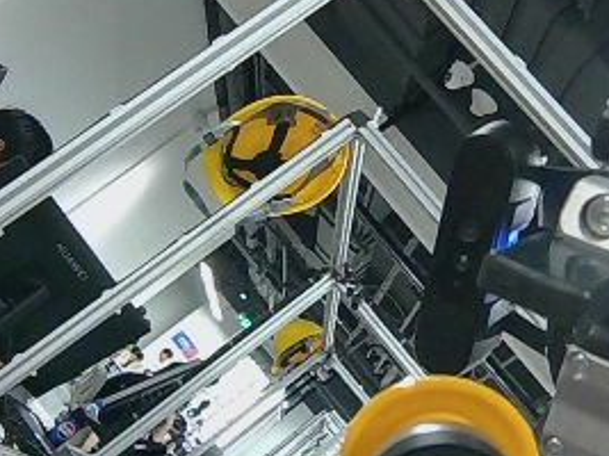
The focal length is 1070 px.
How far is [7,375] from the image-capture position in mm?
1893

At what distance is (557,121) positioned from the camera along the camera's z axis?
1.37 metres

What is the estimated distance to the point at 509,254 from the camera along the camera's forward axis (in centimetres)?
31.0

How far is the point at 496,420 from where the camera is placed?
0.713ft

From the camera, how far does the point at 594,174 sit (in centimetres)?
30.8

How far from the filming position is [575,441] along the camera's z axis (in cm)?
27.0
